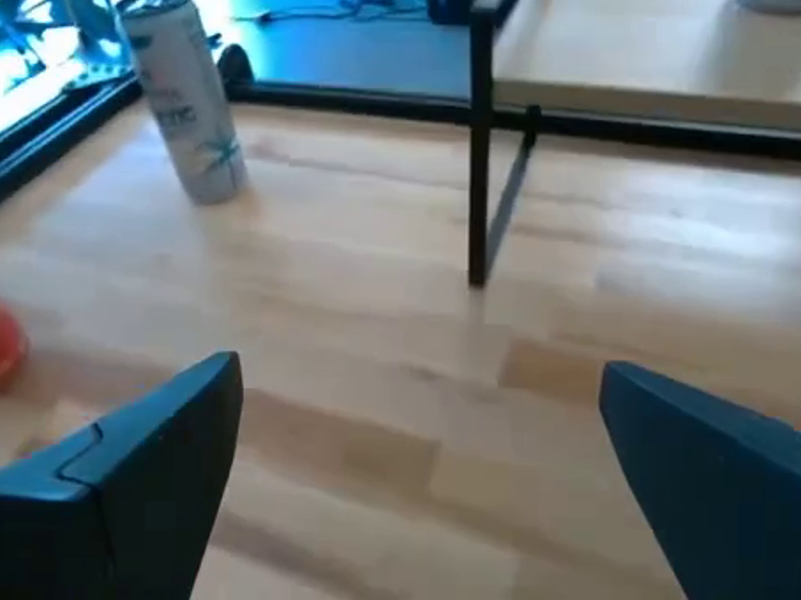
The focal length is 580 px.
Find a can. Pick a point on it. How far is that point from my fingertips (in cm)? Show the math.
Where the fingertips would meet: at (436, 379), depth ≈ 10.9 cm
Can: at (161, 20), depth ≈ 38.0 cm
Ahead = object depth − fingertip depth = 38.0 − 10.9 = 27.1 cm
Right of the fingertips ≈ -15.7 cm
Down from the fingertips ≈ -19.3 cm
Straight-line distance = √(ahead² + right² + down²) = √(27.1² + (-15.7)² + (-19.3)²) = 36.8 cm
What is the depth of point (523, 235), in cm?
41.8
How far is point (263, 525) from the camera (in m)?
0.28
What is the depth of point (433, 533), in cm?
27.2
